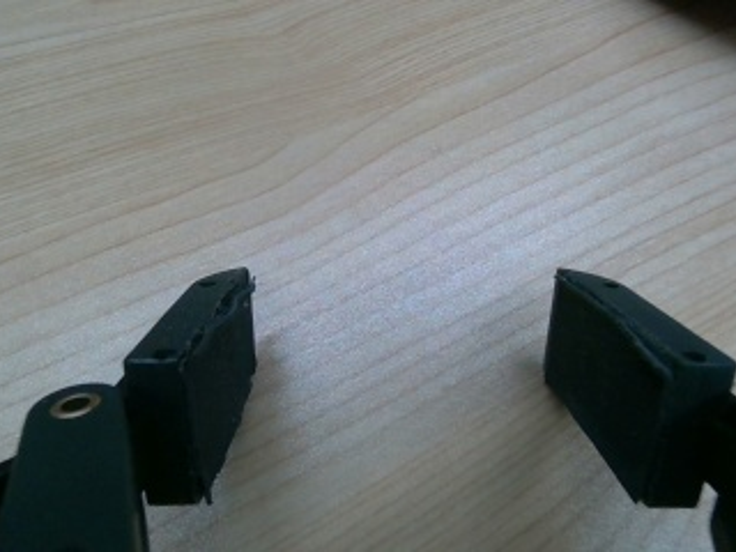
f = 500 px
The surface at (49, 281) or the surface at (196, 288), which one's closer? Closer: the surface at (196, 288)
How far back from the lens is the surface at (24, 152)? The depth is 13.6 centimetres.
Which is farther from the spot the photo was taken from, the surface at (95, 399) or the surface at (488, 355)? The surface at (488, 355) lies farther out.
Please report the distance between the lens and the surface at (346, 224). Roughly 12.6 centimetres from the viewpoint.
what depth is the surface at (261, 339) at 11.0 centimetres.
